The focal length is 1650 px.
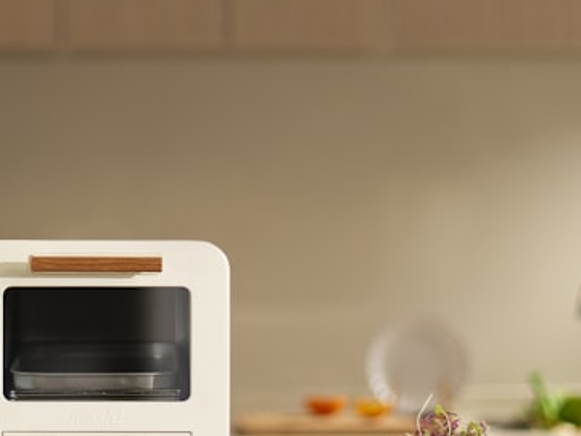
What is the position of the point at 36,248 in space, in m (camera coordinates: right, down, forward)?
(-0.26, 0.03, 1.69)

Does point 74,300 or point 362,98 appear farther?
point 362,98

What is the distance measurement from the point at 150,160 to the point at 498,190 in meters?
0.80

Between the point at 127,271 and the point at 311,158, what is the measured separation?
2075 mm

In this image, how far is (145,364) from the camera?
1717 mm

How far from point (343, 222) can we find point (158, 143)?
1.50ft

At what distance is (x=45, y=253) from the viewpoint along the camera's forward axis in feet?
5.54

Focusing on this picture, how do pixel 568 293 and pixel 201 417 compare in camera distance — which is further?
pixel 568 293

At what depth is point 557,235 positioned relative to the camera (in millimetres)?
3853

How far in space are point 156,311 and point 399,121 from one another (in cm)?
213

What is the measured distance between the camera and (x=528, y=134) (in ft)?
12.6

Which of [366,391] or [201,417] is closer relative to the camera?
[201,417]

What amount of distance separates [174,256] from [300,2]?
1742mm

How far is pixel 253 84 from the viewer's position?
373cm

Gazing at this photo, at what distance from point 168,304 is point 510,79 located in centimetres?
224

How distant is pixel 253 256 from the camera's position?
374cm

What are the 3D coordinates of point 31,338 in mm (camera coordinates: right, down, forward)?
(-269, 126, 1703)

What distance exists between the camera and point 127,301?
1.72 meters

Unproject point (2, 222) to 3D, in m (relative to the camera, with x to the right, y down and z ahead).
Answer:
(-0.64, 0.01, 3.66)

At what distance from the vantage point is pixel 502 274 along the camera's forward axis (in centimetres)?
383

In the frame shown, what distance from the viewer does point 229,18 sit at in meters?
3.36
